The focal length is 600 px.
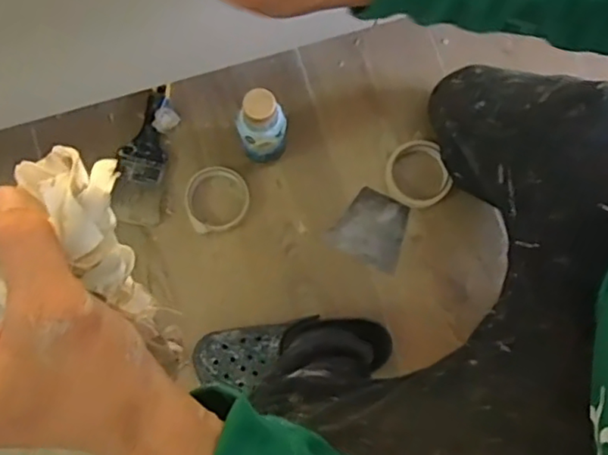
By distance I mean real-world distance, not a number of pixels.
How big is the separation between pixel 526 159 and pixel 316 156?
324mm

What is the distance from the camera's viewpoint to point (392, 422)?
399 millimetres

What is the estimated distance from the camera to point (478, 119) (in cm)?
72.0

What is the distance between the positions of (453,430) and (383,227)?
1.534ft

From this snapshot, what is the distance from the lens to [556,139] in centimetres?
62.6

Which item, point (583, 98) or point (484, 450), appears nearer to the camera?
point (484, 450)

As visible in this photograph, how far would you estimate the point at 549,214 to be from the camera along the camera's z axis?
57.9cm

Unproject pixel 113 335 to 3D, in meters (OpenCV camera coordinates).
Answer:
(-0.073, 0.042, 0.229)

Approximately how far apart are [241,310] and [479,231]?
0.352 meters

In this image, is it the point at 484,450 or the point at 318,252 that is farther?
the point at 318,252

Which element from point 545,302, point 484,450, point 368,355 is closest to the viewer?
point 484,450

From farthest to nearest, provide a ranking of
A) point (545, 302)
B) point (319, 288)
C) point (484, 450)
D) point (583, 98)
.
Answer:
point (319, 288) > point (583, 98) > point (545, 302) > point (484, 450)

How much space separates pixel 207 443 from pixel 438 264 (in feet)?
2.060

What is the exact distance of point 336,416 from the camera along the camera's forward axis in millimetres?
396

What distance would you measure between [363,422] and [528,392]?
5.58 inches

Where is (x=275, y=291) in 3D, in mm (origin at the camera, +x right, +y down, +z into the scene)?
(-40, 89, 829)

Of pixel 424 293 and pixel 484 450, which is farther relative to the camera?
pixel 424 293

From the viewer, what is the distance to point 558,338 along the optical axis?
490 millimetres

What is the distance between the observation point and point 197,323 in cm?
82.9

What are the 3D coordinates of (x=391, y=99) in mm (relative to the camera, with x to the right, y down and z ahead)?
(128, -189, 884)

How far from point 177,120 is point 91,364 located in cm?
68.0

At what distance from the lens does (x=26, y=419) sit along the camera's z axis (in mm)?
220

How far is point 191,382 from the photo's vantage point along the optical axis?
2.519 ft
